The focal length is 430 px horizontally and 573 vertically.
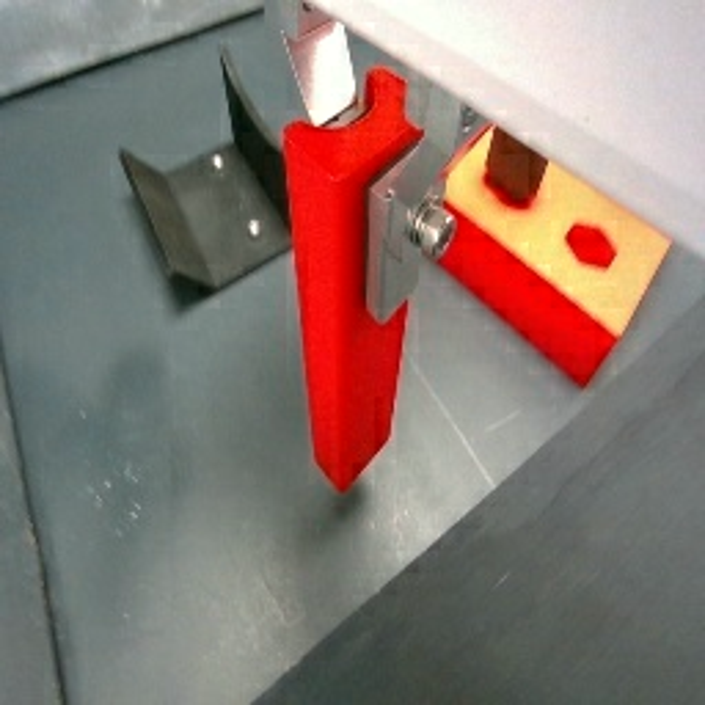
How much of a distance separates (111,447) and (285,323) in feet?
0.44

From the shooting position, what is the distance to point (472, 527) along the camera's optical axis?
0.806 feet

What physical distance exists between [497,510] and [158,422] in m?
0.22

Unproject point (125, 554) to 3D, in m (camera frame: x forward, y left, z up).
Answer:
(0.252, 0.129, -0.090)

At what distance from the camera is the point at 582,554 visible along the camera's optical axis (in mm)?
197

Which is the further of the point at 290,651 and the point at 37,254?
the point at 37,254

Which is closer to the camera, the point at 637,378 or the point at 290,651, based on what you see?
the point at 290,651

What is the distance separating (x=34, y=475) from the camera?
0.891ft

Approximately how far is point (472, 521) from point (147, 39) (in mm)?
503

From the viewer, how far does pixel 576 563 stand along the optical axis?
0.20 meters

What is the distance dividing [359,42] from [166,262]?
332 millimetres

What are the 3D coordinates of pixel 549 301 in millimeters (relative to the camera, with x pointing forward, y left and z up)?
(292, -140, 26)

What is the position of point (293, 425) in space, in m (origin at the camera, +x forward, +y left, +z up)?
(0.290, 0.034, -0.037)

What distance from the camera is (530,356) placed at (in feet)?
1.04

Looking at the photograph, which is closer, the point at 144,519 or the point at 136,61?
the point at 144,519

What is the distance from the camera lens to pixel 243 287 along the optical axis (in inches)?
13.38

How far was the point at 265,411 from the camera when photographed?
11.57 inches

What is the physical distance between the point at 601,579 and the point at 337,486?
12.4 cm

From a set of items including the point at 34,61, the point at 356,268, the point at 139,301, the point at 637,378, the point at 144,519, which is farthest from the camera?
the point at 34,61

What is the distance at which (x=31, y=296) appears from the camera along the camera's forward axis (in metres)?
0.33

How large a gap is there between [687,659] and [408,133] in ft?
0.53

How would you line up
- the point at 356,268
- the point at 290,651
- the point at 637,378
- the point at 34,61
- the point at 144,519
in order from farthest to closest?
the point at 34,61, the point at 637,378, the point at 144,519, the point at 290,651, the point at 356,268

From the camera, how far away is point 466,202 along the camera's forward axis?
31.4 centimetres
